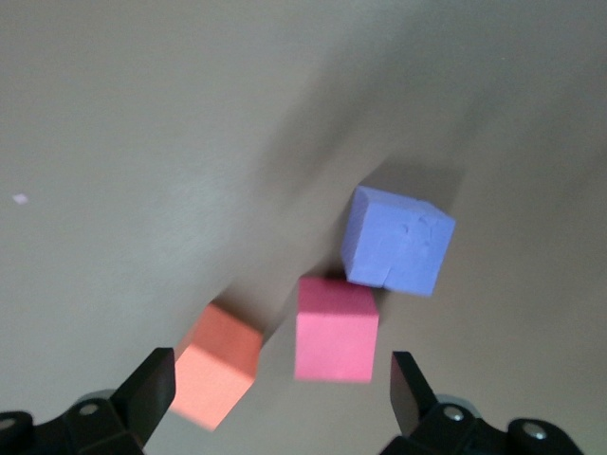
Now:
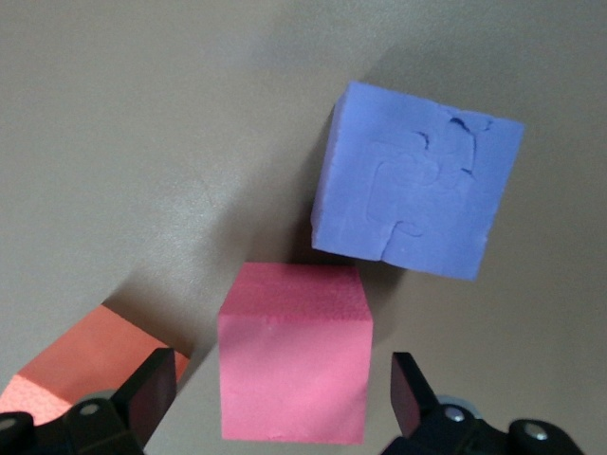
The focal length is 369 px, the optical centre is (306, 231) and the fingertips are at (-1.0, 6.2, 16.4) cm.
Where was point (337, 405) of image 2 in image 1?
[358, 361]
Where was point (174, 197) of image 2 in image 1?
[256, 239]
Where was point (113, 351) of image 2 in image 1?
[224, 331]
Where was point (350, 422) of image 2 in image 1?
[364, 370]
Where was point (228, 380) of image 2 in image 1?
[300, 347]
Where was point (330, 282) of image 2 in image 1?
[353, 292]
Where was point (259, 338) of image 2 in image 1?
[318, 326]
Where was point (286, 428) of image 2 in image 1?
[330, 373]
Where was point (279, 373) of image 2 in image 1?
[327, 344]
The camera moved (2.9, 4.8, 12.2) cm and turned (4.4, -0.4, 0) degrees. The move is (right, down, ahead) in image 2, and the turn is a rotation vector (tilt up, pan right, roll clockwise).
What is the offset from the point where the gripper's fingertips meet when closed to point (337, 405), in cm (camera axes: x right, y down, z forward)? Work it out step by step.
Match in image 1: (358, 361)
Lens distortion: small
With the camera's turn undone = (358, 361) rotated by (-4.4, 0.4, 0) degrees = (362, 394)
Parallax in x = 362 − 337 = 25 px
Pixels from centre = 362 − 306 = 56 px
Depth = (focal length × move right − pixels from centre × move ahead) ÷ parallax = (369 × 2.9 − 56 × 12.2) ÷ 25 = (1070.1 − 683.2) ÷ 25 = 386.9 ÷ 25 = 15.5 cm
Right of the camera = (x − centre x) × depth ÷ focal length = (337 − 306) × 15.5 ÷ 369 = 1.3 cm
Down from the camera = (y − centre y) × depth ÷ focal length = (405 − 231) × 15.5 ÷ 369 = 7.3 cm
From the fingertips = (right, down, depth) − fingertips = (1.3, 7.3, 15.5) − (-1.0, 6.2, 16.4) = (2.3, 1.1, -0.9) cm
Between the fingers? maybe
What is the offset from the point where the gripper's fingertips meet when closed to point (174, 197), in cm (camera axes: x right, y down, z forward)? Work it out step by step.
Match in image 1: (256, 239)
Lens distortion: small
With the camera's turn undone = (256, 239) rotated by (-4.4, 0.4, 0) degrees = (258, 267)
Parallax in x = 258 − 174 = 84 px
Pixels from centre = 258 − 306 = -48 px
Depth = (focal length × move right − pixels from centre × move ahead) ÷ parallax = (369 × 2.9 − (-48) × 12.2) ÷ 84 = (1070.1 − (-585.6)) ÷ 84 = 1655.7 ÷ 84 = 19.7 cm
Right of the camera = (x − centre x) × depth ÷ focal length = (174 − 306) × 19.7 ÷ 369 = -7.0 cm
Down from the camera = (y − centre y) × depth ÷ focal length = (197 − 231) × 19.7 ÷ 369 = -1.8 cm
From the fingertips = (right, down, depth) − fingertips = (-7.0, -1.8, 19.7) − (-1.0, 6.2, 16.4) = (-6.0, -8.0, 3.3) cm
Between the fingers? no
